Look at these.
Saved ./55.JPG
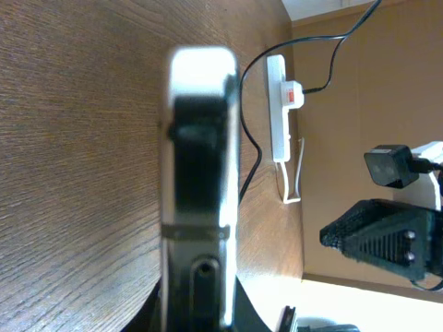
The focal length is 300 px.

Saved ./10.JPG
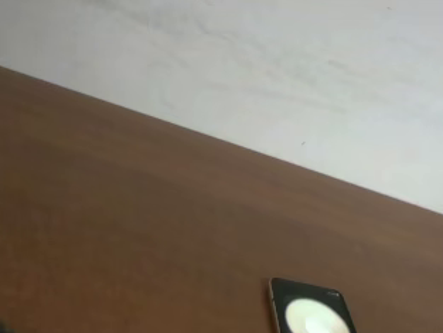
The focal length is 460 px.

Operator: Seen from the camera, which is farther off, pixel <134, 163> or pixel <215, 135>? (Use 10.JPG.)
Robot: pixel <215, 135>
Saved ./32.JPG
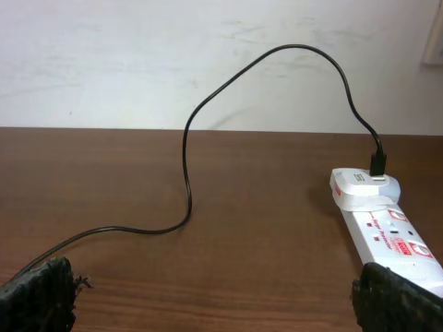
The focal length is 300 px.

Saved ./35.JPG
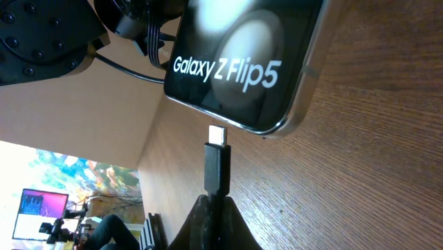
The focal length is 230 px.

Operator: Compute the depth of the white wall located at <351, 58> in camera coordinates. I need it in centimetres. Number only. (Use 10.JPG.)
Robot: 57.4
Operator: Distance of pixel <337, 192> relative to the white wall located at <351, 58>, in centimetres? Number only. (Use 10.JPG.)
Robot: 17.1
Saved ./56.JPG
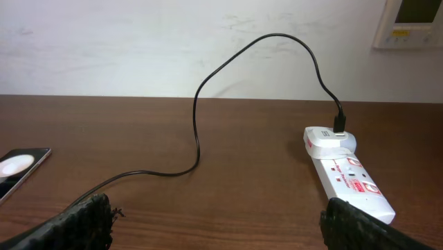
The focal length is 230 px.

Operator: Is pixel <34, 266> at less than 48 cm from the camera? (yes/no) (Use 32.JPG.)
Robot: yes
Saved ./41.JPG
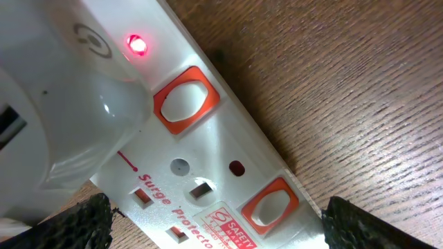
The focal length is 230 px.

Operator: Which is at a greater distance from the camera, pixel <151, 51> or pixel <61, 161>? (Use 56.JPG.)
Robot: pixel <151, 51>
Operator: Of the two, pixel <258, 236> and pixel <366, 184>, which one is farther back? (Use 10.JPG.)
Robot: pixel <366, 184>
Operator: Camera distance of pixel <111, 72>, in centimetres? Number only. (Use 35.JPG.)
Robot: 64.0
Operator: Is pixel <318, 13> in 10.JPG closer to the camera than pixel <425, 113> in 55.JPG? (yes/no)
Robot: yes
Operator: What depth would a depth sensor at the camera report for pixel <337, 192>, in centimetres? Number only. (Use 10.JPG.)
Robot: 60.9
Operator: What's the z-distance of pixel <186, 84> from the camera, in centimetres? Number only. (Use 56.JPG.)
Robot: 61.6
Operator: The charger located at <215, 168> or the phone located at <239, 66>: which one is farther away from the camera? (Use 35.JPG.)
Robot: charger
